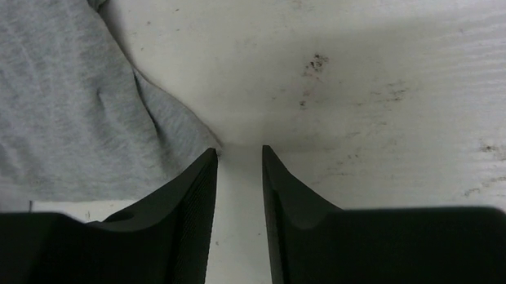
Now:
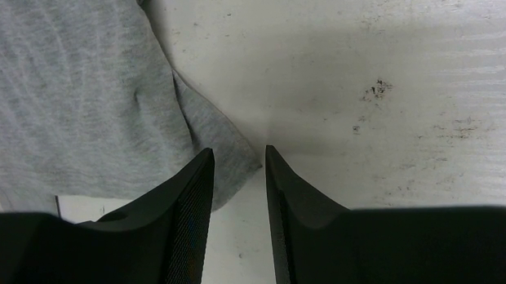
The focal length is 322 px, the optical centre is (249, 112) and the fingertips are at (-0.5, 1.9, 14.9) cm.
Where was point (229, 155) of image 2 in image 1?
[193, 143]
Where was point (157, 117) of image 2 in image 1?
[121, 113]
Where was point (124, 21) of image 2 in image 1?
[78, 25]
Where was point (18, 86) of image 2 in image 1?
out of view
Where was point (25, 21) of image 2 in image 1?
out of view
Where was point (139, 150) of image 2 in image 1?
[108, 148]
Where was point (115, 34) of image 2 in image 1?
[72, 38]
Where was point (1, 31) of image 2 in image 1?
out of view
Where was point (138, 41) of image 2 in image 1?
[94, 42]
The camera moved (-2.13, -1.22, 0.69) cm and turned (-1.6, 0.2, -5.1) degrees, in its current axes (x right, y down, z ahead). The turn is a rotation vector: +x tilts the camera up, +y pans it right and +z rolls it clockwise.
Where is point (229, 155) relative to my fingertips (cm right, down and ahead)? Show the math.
Match in image 1: (193, 143)
Lens distortion: small
With the camera's turn undone = (193, 143) rotated by (1.6, -0.2, 5.1) degrees = (190, 129)
Disparity in x = 190 − 229 = -39 px
Pixels from centre = 190 − 249 = -59 px
Depth = (focal length × move right − pixels from centre × move ahead) / disparity = (322 × (-2.13) − (-59) × 0.69) / (-39) = (-685.86 − (-40.71)) / (-39) = -645.15 / (-39) = 16.5 cm
Right of the camera = (x − centre x) × depth / focal length = (229 − 249) × 16.5 / 322 = -1.0 cm
Down from the camera = (y − centre y) × depth / focal length = (155 − 112) × 16.5 / 322 = 2.2 cm
From the fingertips = (right, down, depth) − fingertips = (-1.0, 2.2, 16.5) − (-0.5, 1.9, 14.9) = (-0.5, 0.3, 1.6) cm
Between the fingers? maybe
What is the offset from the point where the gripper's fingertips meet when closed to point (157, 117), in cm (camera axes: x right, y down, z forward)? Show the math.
Match in image 1: (121, 113)
Lens distortion: small
With the camera's turn undone = (121, 113) rotated by (1.6, -0.2, 5.1) degrees = (120, 93)
Disparity in x = 120 − 157 = -37 px
Pixels from centre = 120 − 249 = -129 px
Depth = (focal length × move right − pixels from centre × move ahead) / disparity = (322 × (-2.13) − (-129) × 0.69) / (-37) = (-685.86 − (-89.01)) / (-37) = -596.85 / (-37) = 16.1 cm
Right of the camera = (x − centre x) × depth / focal length = (157 − 249) × 16.1 / 322 = -4.6 cm
Down from the camera = (y − centre y) × depth / focal length = (117 − 112) × 16.1 / 322 = 0.2 cm
From the fingertips = (right, down, depth) − fingertips = (-4.6, 0.2, 16.1) − (-0.5, 1.9, 14.9) = (-4.1, -1.7, 1.2) cm
Between the fingers? no
